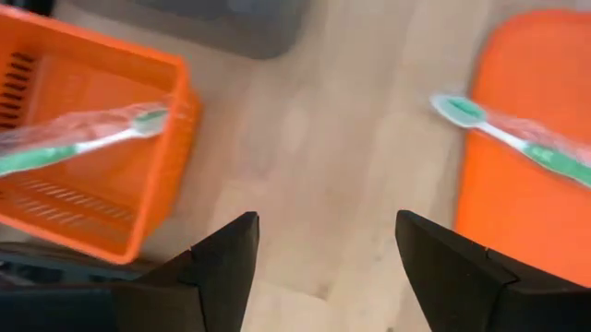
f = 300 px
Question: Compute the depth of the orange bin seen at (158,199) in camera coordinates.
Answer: approx. 169 mm

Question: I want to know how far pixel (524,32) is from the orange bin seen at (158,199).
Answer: approx. 247 mm

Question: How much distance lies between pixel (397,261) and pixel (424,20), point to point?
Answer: approx. 160 mm

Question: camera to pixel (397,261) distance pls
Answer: approx. 197 mm

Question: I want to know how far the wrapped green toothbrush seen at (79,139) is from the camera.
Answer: approx. 181 mm

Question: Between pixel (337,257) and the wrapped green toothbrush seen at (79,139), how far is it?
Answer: approx. 179 mm

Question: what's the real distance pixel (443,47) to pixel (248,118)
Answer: approx. 137 mm

